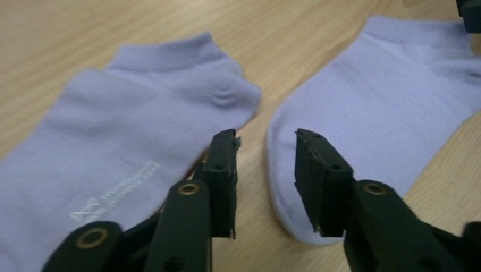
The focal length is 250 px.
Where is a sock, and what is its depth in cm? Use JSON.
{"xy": [391, 98], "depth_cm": 15.6}
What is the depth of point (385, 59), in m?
0.167
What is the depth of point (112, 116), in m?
0.133
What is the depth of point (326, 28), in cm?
17.9
